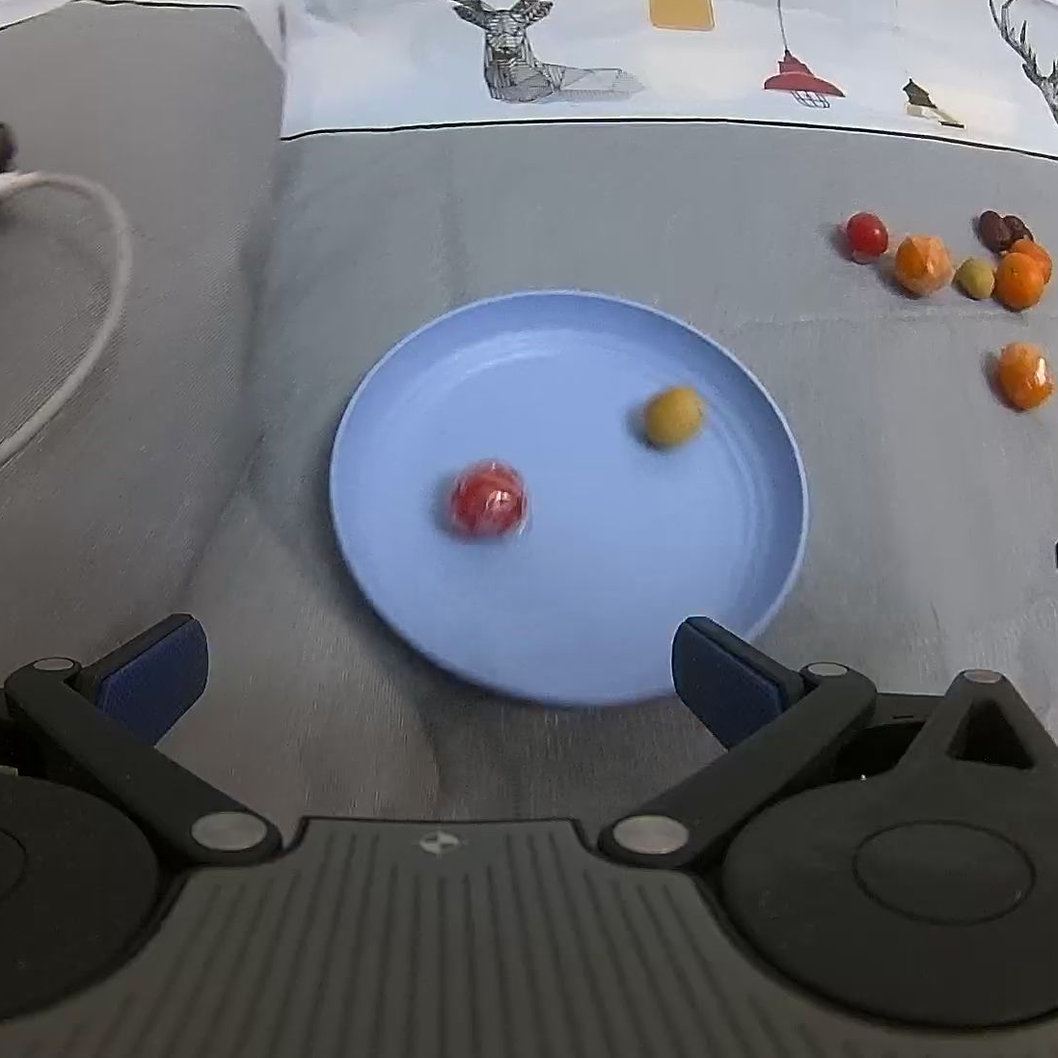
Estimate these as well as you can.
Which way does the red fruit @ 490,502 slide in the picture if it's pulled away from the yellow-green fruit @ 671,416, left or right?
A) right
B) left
B)

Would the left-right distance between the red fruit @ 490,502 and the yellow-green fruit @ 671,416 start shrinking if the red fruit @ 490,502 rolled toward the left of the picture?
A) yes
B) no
B)

